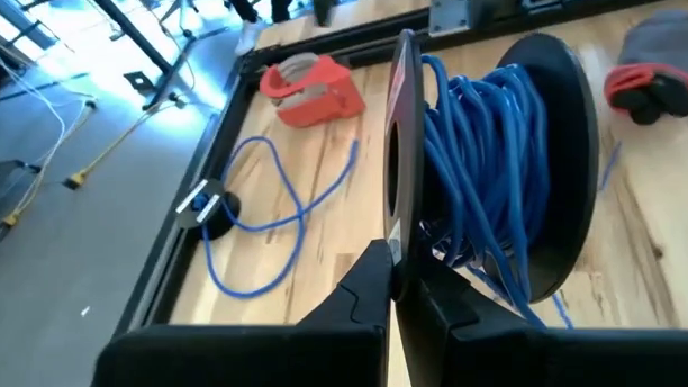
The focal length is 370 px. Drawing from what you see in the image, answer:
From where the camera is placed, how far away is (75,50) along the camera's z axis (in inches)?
153.50

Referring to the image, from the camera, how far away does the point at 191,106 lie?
8.392ft

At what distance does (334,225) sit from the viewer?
383 millimetres

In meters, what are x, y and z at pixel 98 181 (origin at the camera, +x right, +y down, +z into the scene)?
(-1.612, -0.077, 2.409)

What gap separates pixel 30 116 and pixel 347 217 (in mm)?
4315

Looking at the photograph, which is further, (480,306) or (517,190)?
(517,190)

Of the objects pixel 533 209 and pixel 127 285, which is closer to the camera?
pixel 533 209

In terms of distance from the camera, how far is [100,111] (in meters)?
3.051

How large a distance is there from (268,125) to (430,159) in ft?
1.477

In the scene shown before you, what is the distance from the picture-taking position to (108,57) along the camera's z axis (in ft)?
11.703

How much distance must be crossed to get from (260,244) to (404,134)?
336 mm

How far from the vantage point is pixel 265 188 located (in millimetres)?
453

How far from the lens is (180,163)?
7.194ft

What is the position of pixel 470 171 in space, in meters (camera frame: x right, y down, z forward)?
(0.037, -0.006, 0.104)

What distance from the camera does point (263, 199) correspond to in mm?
443

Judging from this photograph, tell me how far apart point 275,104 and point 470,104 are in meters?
0.383

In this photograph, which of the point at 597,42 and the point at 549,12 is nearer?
the point at 597,42

